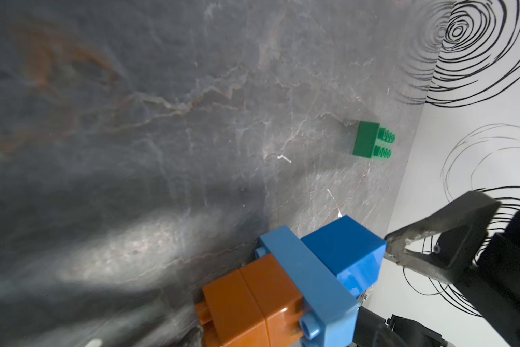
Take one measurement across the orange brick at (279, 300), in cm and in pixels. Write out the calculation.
True span ≈ 1.9 cm
Edges: (260, 308), (301, 293)
Span in pixels = √((301 - 260)² + (308 - 293)²) = 44 px
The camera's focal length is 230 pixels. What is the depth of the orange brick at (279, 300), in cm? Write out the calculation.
Distance from the camera = focal length · true span / span in pixels = 230 · 1.9 / 44 = 9.9 cm
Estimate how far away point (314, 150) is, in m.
0.165
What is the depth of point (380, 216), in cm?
47.4
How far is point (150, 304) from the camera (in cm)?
9.0
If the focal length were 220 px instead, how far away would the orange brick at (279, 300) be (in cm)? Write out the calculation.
Distance from the camera = focal length · true span / span in pixels = 220 · 1.9 / 44 = 9.5 cm
